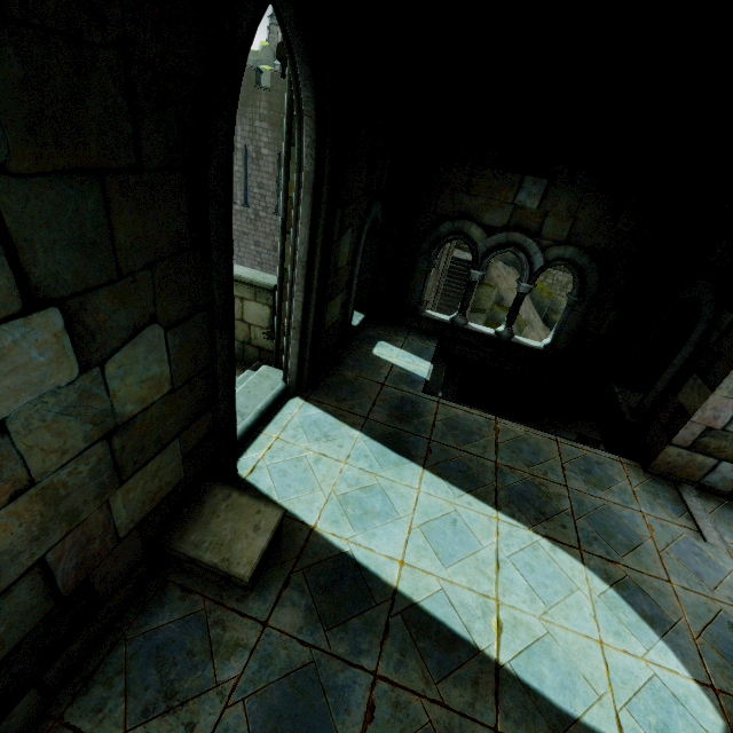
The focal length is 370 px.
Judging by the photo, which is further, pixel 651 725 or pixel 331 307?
pixel 331 307

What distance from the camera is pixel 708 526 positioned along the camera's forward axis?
15.4 feet

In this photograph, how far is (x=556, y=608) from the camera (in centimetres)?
349

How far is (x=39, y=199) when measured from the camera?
145 cm

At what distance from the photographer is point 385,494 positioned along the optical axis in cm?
425

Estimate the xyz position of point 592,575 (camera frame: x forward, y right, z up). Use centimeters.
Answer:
(385, 238, -220)

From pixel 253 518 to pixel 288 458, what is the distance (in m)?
1.23

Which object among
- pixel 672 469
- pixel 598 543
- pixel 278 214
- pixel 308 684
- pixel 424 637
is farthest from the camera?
pixel 278 214

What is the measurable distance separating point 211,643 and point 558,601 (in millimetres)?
3143

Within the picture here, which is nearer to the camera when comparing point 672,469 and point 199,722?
point 199,722

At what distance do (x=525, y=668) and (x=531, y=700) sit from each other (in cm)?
21

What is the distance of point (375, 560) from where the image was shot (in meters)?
3.57

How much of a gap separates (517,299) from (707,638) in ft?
17.7

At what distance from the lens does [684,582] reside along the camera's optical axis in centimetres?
398

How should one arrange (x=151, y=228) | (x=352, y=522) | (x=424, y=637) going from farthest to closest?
(x=352, y=522), (x=424, y=637), (x=151, y=228)

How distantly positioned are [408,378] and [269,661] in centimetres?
438

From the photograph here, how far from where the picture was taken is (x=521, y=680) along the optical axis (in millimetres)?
2959

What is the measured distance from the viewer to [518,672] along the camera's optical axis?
118 inches

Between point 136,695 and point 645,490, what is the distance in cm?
603

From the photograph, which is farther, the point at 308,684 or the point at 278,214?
the point at 278,214

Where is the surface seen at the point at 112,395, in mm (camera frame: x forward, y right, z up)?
(2100, -1453, -167)

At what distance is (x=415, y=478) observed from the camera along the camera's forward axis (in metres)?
4.53

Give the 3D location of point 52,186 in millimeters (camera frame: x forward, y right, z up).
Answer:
(1481, -1271, 729)
